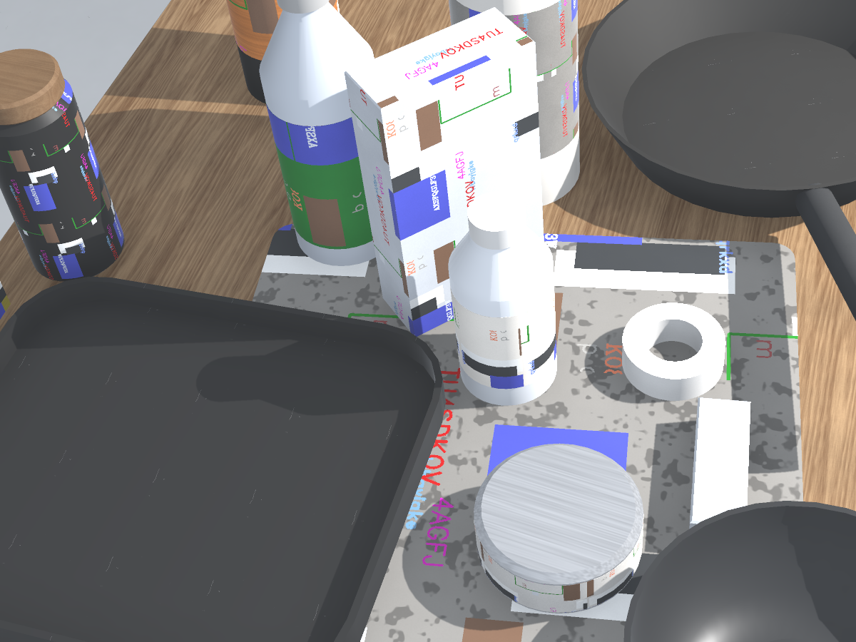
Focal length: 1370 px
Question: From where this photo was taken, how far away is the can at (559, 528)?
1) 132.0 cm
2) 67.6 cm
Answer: 2) 67.6 cm

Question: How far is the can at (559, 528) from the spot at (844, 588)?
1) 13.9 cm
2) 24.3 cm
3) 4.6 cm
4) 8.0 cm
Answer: 1) 13.9 cm

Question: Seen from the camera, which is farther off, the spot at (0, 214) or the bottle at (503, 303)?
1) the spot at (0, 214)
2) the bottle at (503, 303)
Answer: 1) the spot at (0, 214)

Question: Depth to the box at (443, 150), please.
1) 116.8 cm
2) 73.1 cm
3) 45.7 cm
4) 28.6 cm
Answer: 2) 73.1 cm

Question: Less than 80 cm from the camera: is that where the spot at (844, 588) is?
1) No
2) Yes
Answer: 2) Yes

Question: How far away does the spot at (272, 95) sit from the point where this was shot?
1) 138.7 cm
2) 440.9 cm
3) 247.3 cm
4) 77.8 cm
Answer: 4) 77.8 cm

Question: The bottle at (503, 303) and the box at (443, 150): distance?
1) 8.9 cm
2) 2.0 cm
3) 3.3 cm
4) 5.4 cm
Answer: 1) 8.9 cm

